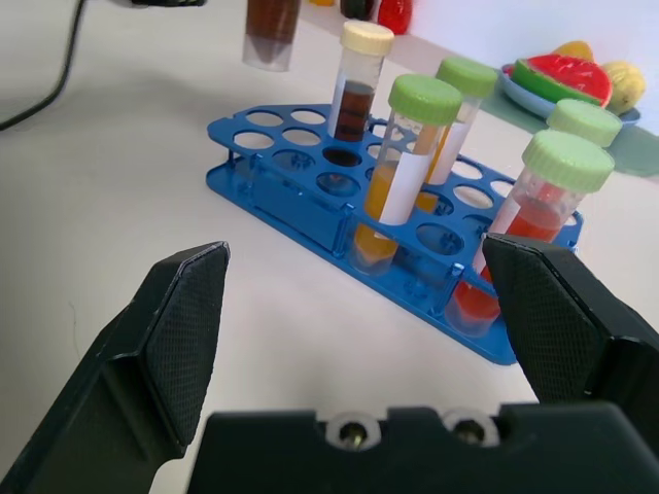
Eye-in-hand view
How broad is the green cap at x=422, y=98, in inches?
1.3in

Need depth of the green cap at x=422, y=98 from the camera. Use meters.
0.188m

